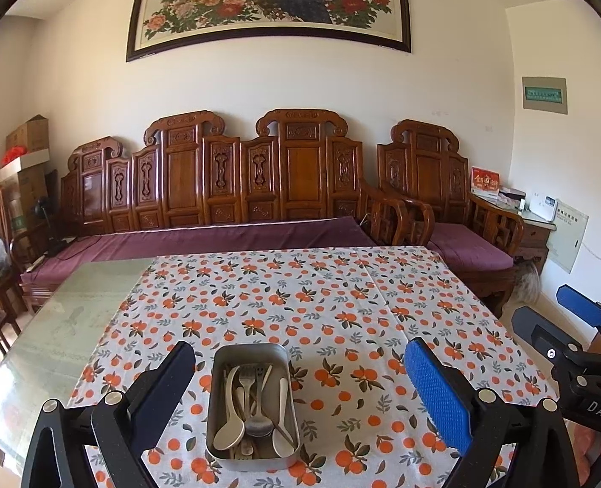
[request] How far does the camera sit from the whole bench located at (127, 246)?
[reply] 1.192 meters
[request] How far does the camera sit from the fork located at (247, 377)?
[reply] 0.404 meters
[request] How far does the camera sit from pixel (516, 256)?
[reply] 1.188 meters
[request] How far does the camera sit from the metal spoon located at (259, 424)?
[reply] 0.288 meters
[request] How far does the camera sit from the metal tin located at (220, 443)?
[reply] 0.259 meters
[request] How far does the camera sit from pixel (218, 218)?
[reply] 1.462 meters
